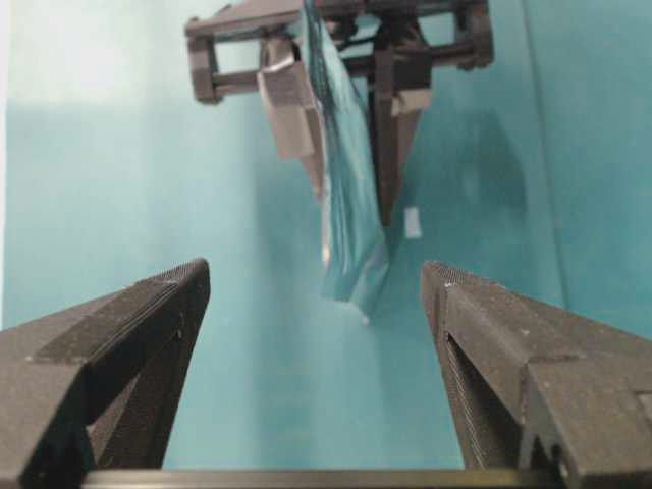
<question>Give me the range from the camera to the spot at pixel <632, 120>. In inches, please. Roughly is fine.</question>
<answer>16 in.</answer>
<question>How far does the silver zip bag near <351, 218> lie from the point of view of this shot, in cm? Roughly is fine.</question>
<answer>23 cm.</answer>
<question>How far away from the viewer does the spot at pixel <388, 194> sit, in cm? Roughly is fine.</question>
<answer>33 cm.</answer>
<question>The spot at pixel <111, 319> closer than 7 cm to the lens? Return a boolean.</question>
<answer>False</answer>
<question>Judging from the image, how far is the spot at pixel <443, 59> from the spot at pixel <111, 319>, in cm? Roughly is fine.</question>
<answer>25 cm.</answer>
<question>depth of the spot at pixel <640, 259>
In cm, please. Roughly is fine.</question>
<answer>39 cm.</answer>
